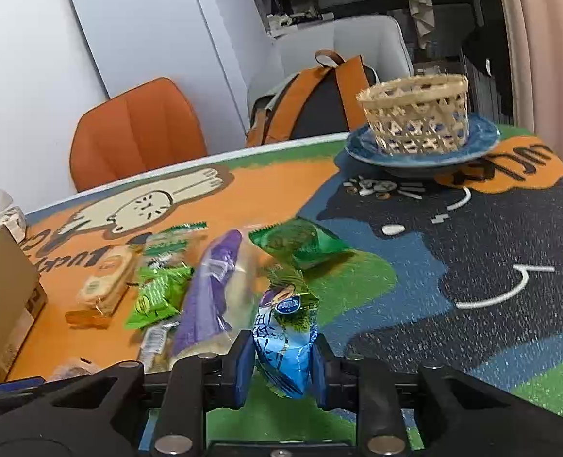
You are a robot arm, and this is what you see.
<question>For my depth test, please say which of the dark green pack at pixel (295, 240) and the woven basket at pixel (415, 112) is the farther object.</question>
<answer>woven basket</answer>
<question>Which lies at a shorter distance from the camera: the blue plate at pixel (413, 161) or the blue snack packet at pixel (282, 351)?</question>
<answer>blue snack packet</answer>
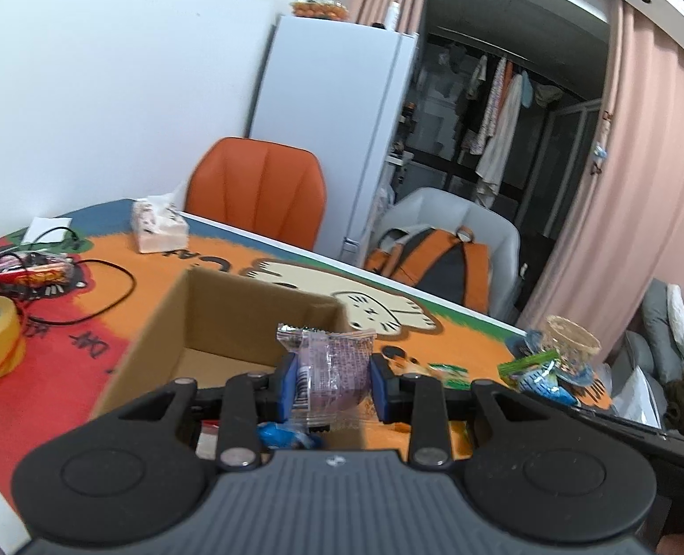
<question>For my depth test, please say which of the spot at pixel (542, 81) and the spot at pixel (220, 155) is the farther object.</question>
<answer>spot at pixel (542, 81)</answer>
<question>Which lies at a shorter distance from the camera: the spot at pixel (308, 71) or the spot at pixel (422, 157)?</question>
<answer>spot at pixel (308, 71)</answer>
